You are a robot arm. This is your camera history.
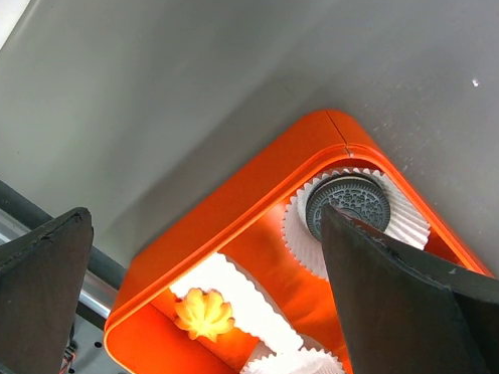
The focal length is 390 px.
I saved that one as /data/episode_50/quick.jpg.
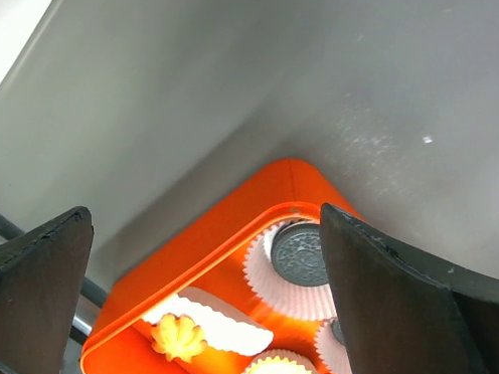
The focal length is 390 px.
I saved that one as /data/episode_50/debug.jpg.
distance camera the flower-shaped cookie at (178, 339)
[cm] 27.9
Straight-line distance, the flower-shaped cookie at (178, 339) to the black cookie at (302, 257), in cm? 11.2
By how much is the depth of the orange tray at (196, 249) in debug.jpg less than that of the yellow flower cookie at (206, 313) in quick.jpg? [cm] 4.6
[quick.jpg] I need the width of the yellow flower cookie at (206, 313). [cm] 3.7
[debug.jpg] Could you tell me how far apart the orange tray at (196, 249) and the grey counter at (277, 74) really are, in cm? 10.4
